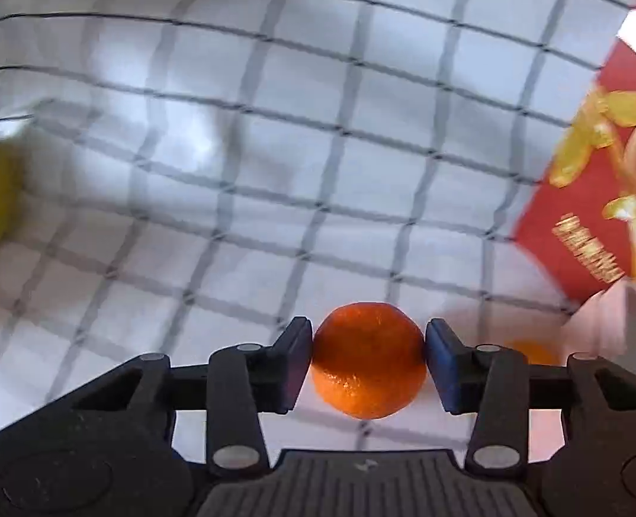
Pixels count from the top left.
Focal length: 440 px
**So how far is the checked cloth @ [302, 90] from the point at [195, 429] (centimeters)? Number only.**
15.6

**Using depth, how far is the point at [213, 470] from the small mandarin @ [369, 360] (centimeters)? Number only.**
7.3

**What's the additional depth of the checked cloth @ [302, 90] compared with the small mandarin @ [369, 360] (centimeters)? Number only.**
7.2

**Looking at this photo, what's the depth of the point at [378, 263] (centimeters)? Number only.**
22.2

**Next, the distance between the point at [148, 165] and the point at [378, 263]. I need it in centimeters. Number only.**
12.6

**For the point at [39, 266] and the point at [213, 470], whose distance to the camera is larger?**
point at [39, 266]

